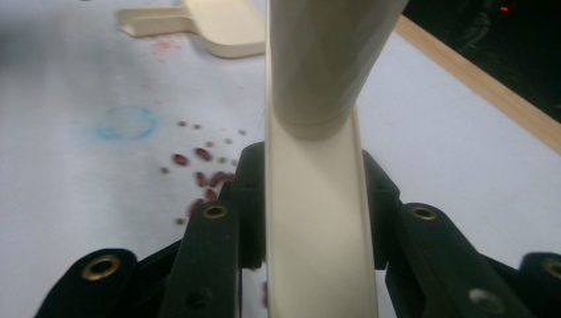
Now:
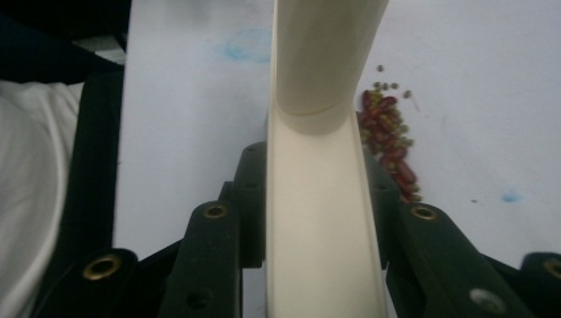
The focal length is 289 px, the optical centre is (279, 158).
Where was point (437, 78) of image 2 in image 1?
hidden
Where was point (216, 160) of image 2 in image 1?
[90, 249]
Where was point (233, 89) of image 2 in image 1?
[106, 171]
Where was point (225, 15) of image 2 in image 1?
[95, 93]
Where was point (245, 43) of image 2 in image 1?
[117, 121]
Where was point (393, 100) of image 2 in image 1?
hidden
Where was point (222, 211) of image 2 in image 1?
on the gripper
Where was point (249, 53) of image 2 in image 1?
[121, 131]
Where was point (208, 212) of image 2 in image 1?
on the gripper
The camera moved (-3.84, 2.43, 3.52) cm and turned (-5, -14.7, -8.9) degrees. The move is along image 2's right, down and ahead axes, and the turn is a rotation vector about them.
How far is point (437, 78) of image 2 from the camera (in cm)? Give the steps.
Match in image 1: hidden, so can't triangulate
Depth ≈ 22.3 cm
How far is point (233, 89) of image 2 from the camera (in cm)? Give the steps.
Match in image 1: (106, 171)
Lens distortion: small
Corrected for the turn = (106, 171) rotated by (5, 14.7, 8.9) degrees = (196, 127)
Disparity in y = 127 - 89 = 38 px
Pixels from centre = 127 - 158 = -31 px
Depth = (focal length * move down - pixels from centre * move ahead) / disparity = (289 * 2.43 - (-31) * 3.52) / 38 = (702.27 - (-109.12)) / 38 = 811.39 / 38 = 21.4 cm
